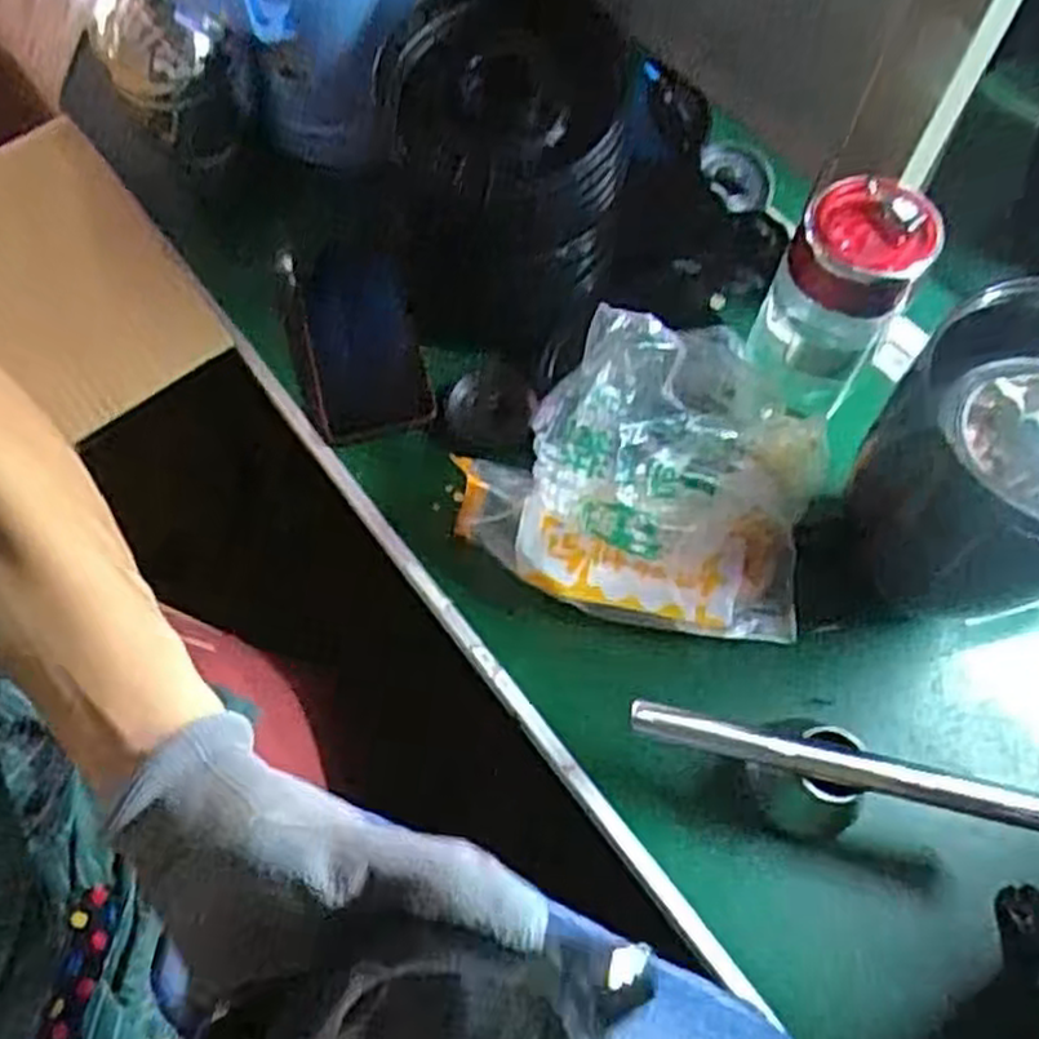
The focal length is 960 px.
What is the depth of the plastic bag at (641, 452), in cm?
54.1
